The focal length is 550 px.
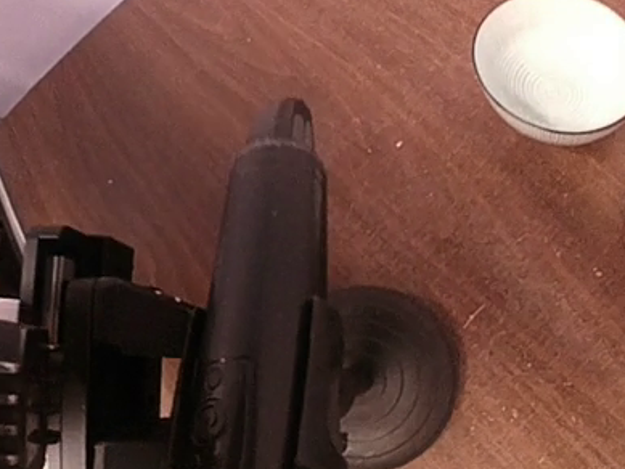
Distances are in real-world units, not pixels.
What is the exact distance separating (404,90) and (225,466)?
33.8cm

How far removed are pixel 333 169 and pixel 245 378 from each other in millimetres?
282

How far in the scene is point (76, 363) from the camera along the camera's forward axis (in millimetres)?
145

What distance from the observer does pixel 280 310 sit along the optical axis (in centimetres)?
12.7

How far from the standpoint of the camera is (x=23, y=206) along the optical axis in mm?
479

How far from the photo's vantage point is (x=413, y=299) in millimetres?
334

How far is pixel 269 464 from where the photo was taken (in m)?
0.103

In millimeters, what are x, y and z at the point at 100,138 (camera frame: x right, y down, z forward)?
(-195, -90, 473)

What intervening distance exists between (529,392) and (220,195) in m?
0.258

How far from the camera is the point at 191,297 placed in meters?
0.385

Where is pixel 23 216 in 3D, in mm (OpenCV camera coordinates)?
(-277, -19, 474)

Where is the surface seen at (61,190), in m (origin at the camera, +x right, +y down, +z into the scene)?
(-0.231, -0.042, 0.466)

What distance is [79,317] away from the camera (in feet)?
0.487

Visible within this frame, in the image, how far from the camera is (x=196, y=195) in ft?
1.362

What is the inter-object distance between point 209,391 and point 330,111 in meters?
0.316

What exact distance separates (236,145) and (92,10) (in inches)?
13.00

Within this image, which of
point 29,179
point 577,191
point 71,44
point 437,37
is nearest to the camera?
point 577,191

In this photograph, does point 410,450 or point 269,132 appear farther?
point 410,450

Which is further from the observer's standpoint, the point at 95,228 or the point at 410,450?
the point at 95,228

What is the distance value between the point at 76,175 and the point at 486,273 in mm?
361

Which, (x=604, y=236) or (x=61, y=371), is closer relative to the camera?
(x=61, y=371)

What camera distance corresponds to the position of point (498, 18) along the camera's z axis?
32.6 cm

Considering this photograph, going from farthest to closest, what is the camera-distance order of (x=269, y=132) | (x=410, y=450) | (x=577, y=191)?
(x=577, y=191), (x=410, y=450), (x=269, y=132)
